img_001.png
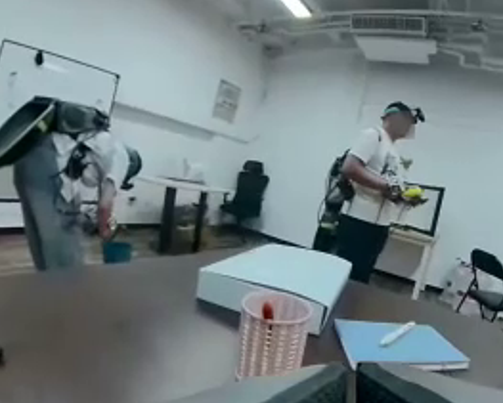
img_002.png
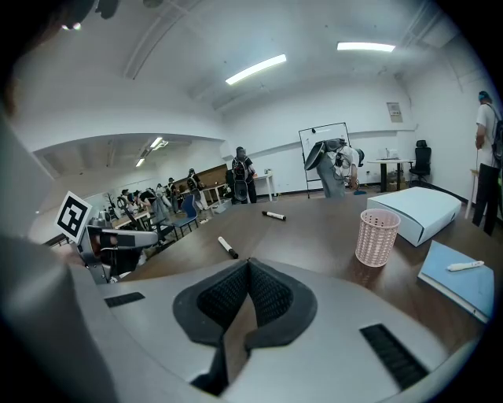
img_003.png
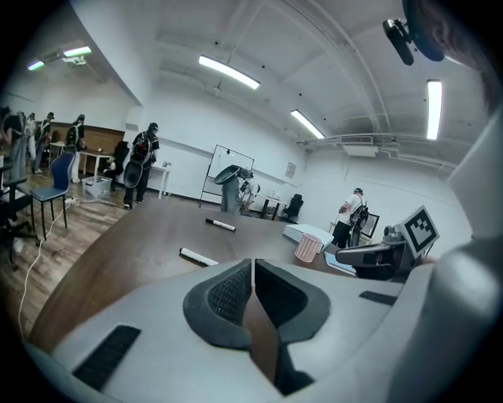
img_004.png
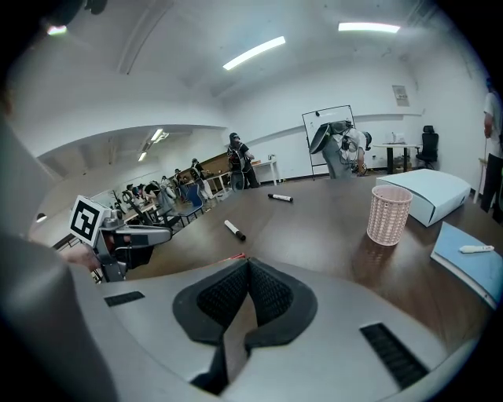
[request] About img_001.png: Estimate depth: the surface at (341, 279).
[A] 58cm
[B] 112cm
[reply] A
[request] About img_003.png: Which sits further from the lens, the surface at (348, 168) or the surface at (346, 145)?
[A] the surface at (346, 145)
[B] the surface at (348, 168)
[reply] B
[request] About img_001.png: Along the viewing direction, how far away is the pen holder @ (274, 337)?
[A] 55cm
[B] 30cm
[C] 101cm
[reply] B
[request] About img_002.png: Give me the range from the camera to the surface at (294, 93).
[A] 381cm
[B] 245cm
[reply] B
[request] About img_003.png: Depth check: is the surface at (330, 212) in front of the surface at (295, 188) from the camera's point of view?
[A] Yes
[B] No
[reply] A
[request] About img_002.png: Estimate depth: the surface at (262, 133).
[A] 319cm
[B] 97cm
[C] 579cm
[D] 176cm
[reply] A
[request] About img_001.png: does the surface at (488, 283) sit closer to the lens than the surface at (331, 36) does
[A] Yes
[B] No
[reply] A
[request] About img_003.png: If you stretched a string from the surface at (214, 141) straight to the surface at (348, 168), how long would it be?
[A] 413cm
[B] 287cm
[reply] A
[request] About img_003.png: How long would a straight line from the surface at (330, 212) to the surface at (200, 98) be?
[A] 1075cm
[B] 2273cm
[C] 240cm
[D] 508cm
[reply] D
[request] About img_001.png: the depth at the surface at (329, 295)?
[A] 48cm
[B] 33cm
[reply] A
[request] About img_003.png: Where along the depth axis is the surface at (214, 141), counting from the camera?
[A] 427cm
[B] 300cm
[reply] B
